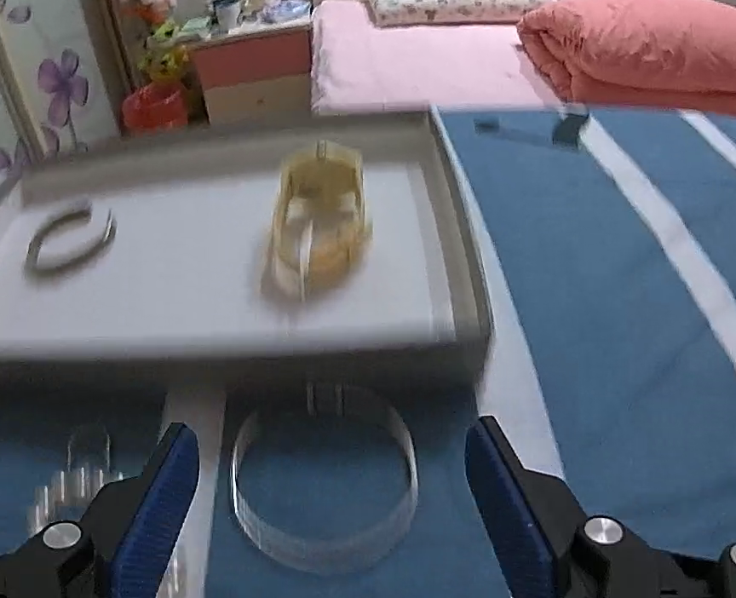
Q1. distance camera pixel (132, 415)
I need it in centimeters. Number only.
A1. 21.0

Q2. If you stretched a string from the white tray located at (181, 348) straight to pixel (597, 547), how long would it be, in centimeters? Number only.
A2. 16.2

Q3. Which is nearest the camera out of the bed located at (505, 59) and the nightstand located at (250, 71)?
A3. bed

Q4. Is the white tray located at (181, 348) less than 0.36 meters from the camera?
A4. yes

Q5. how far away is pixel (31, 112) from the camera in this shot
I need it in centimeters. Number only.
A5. 131.8

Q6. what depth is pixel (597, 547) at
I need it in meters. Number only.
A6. 0.070

